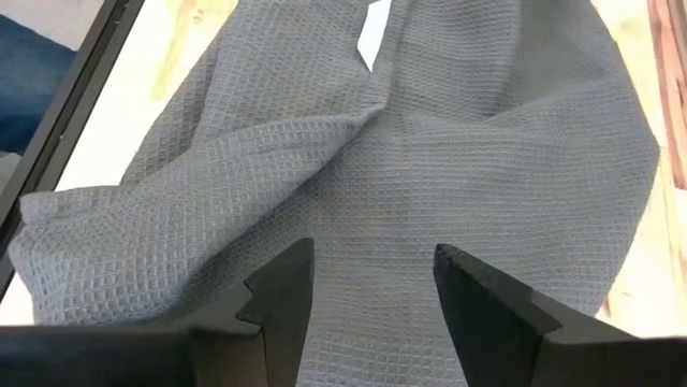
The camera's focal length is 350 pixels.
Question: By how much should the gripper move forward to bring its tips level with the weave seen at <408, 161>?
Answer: around 0.08 m

